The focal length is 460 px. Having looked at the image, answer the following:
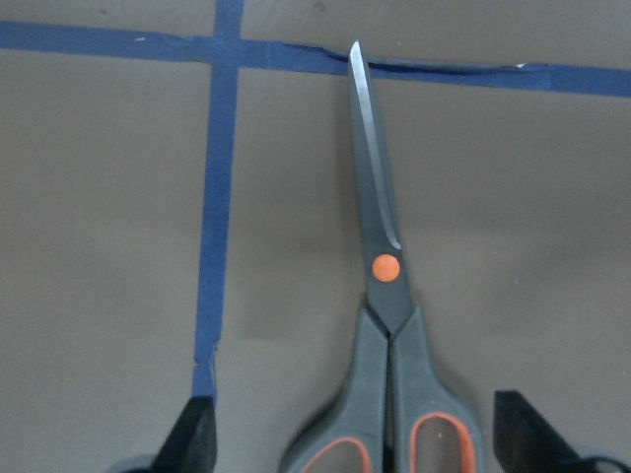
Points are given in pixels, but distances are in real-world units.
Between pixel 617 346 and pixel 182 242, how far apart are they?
172mm

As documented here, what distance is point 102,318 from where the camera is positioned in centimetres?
17.6

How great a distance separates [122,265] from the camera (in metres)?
0.174

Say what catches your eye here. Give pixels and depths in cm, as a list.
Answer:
- counter (100,297): 17.5 cm
- scissors (382,267): 16.7 cm

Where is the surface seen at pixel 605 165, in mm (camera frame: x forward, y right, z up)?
(171, 108, 28)

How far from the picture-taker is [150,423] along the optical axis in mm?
179

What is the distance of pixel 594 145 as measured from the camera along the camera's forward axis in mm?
171

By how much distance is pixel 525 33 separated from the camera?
0.550 feet

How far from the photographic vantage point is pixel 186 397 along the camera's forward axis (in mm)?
178

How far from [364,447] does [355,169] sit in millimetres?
103

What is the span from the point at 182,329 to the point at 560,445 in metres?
0.129

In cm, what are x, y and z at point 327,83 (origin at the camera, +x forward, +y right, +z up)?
(16.9, 0.4, 5.7)

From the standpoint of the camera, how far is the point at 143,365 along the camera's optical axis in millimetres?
177

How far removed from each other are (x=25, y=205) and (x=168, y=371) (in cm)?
8.3

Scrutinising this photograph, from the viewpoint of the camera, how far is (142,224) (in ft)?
0.568
